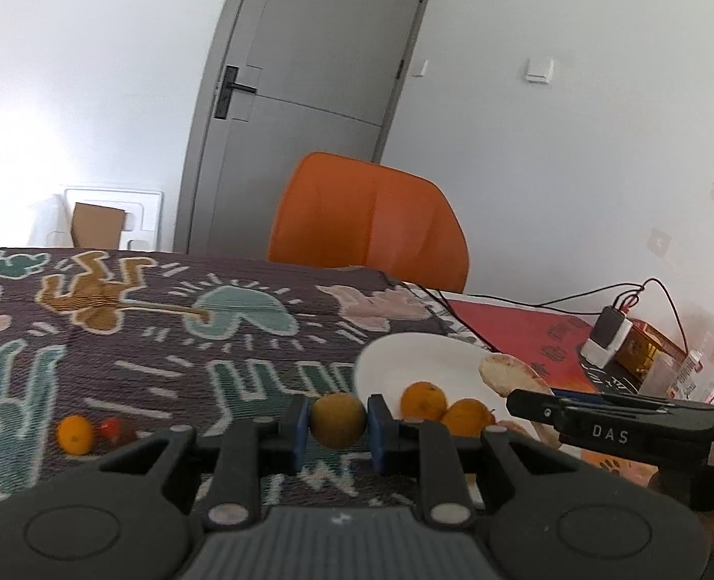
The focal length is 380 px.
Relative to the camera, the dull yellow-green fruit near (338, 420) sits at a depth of 127 mm.
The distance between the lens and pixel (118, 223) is 1359 mm.
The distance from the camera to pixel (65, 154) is 1173 mm.
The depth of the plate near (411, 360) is 339 mm.
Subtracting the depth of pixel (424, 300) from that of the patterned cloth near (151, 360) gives -267 mm.
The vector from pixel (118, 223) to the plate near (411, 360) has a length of 1510 mm.
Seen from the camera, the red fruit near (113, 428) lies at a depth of 175 mm.
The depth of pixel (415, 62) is 1539 mm.
